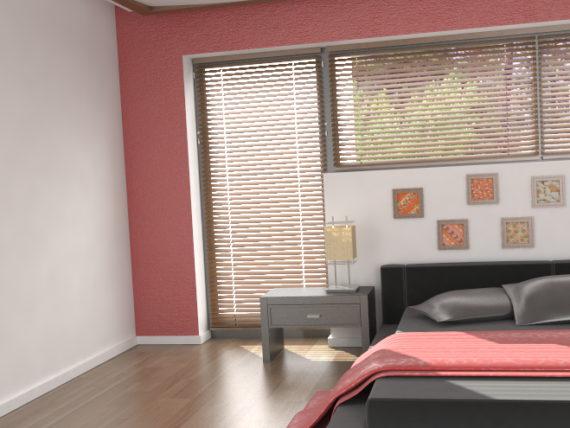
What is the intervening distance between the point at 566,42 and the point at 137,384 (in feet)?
11.7

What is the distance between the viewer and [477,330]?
13.4 ft

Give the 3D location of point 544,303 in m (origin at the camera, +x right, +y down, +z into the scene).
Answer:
(1.42, 0.49, 4.18)

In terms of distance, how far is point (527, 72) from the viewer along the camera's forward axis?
5.24 metres

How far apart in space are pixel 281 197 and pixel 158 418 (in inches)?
85.9

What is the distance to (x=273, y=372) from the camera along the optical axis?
15.3 ft

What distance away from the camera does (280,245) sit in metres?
5.62

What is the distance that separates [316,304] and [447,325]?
3.03 feet

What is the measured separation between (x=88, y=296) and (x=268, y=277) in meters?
1.32

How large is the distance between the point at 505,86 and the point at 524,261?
123 cm

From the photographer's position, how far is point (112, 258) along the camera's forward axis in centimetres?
542

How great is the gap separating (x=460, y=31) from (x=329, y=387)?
255 centimetres

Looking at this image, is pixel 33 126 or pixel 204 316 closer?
pixel 33 126

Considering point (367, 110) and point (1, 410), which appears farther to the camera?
point (367, 110)

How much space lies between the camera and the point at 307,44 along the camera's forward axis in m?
5.36

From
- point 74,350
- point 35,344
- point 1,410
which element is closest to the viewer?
point 1,410

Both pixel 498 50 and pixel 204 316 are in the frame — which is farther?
pixel 204 316

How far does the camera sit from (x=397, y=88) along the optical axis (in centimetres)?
545

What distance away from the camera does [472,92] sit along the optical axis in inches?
210

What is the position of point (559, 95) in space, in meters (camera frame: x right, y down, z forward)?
(1.83, -0.79, 5.13)

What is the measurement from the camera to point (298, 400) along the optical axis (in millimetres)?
4028

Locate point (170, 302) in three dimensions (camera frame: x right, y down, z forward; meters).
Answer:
(-0.84, 0.65, 5.66)

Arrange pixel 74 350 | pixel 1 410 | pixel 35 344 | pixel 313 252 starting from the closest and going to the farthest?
pixel 1 410 < pixel 35 344 < pixel 74 350 < pixel 313 252
